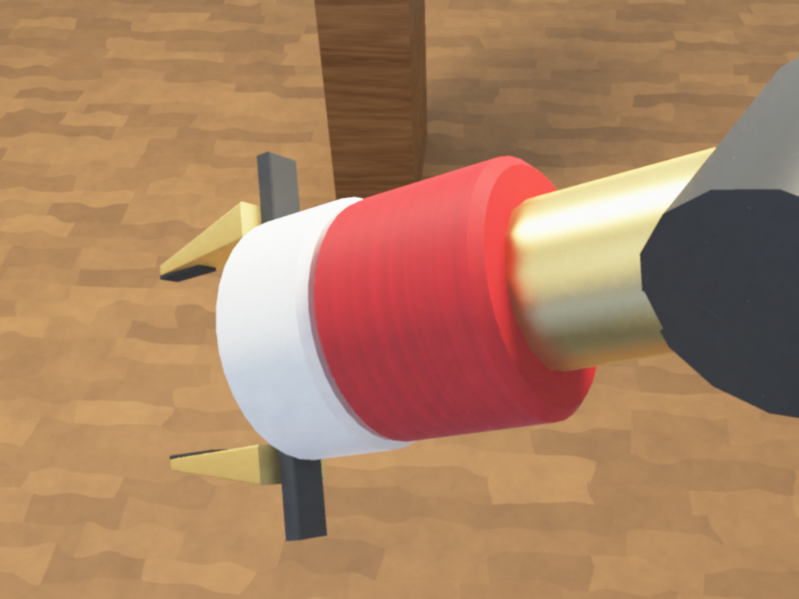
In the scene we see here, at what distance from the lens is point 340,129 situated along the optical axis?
1.837m

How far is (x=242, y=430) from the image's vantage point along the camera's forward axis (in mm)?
1653

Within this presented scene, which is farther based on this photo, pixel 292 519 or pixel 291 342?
pixel 292 519

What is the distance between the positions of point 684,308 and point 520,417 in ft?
0.171

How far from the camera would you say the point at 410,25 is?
1.681 meters

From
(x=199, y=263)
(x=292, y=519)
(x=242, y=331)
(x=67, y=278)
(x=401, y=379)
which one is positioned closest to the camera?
(x=401, y=379)

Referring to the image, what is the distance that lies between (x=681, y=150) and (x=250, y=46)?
3.744ft

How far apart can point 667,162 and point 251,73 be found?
2306 millimetres

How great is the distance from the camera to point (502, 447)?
160.9cm

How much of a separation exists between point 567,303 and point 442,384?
0.122ft

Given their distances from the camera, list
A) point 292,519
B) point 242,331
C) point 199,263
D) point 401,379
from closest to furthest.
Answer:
point 401,379 → point 242,331 → point 292,519 → point 199,263

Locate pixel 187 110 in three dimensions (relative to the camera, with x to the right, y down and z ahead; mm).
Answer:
(-515, -460, 2325)

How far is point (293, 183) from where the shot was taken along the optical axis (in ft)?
1.025

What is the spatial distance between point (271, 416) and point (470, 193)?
0.278 feet

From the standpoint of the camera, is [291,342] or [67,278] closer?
[291,342]

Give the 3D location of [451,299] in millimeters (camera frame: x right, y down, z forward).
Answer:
(12, 0, 227)

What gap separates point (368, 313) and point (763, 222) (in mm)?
98

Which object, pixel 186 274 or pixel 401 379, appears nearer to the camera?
pixel 401 379

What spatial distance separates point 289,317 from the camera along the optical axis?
252 millimetres

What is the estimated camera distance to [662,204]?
214 millimetres

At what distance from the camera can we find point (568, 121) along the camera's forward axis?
2.238 m

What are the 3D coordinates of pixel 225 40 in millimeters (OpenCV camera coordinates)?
(-464, -691, 2543)

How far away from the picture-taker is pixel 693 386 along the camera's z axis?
1.684 m
